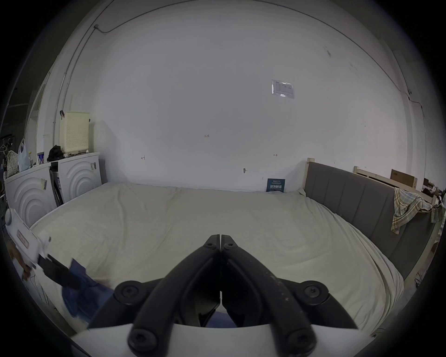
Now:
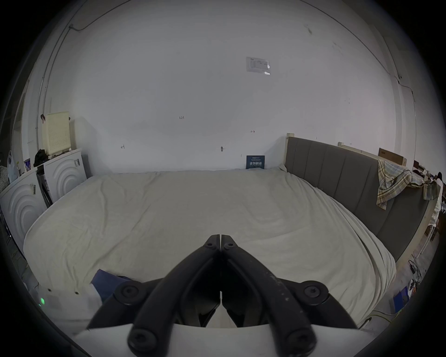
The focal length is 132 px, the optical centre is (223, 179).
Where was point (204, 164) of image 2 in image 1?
[225, 184]
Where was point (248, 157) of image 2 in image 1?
[269, 180]
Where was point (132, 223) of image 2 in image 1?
[155, 241]
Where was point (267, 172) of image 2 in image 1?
[287, 196]
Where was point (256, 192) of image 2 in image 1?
[279, 217]
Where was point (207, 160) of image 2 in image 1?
[228, 181]
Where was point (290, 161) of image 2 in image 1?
[310, 186]
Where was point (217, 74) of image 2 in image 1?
[243, 95]
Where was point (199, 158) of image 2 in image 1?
[220, 178]
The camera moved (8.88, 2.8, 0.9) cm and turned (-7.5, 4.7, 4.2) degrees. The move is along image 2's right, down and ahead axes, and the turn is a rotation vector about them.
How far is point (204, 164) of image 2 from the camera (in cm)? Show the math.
In image 1: (225, 184)
Lens distortion: small
Without the rotation = (225, 184) rotated by (7.5, -4.7, -4.2) degrees = (214, 167)
Shift in x = 214 - 204 = 10 px
Pixels from centre = 214 - 223 = -9 px
Depth = (focal length * move right - pixels from centre * move ahead) / shift = (132 * 8.88 - (-9) * 0.9) / 10 = (1172.16 - (-8.1)) / 10 = 1180.26 / 10 = 118.0 cm
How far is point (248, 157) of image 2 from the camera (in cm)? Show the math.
In image 1: (269, 180)
Lens distortion: small
Without the rotation = (269, 180) rotated by (7.5, -4.7, -4.2) degrees = (257, 160)
Shift in x = 257 - 248 = 9 px, too small to triangulate
Depth: about 116.6 cm
